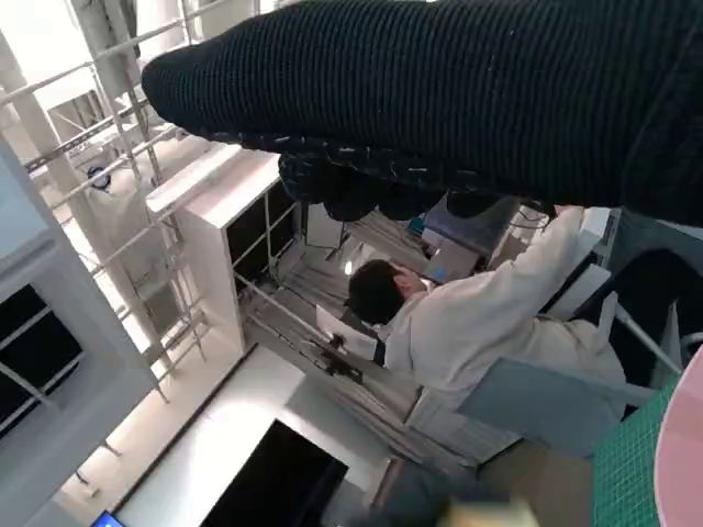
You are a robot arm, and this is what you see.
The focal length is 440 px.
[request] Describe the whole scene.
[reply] The view is tilted and shows an indoor workspace where a dark-haired person in a light-coloured top sits on a chair, with one arm stretched out. A large black ribbed object, which looks like a glove or sleeve, covers much of the top of the view. White metal rails, pale cabinet-like structures and a dark screen-like panel are on the left and at the bottom, and there is something green and pink at the lower right.
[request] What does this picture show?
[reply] It shows a tilted view of a cluttered indoor workspace with a person in a light top sitting on a chair, partly behind a large black ribbed object close to the camera.
[request] is the point at [402, 114] more distant from the lens than the point at [449, 295]
[reply] no
[request] How far is the seated person seen at [471, 318] from where the picture was taken? (in m) A rough figure will do.
[reply] Looks like 1.03m.
[request] depth from camera for the point at [196, 108]
(in m) A rough figure will do.
[reply] 0.09m or so.
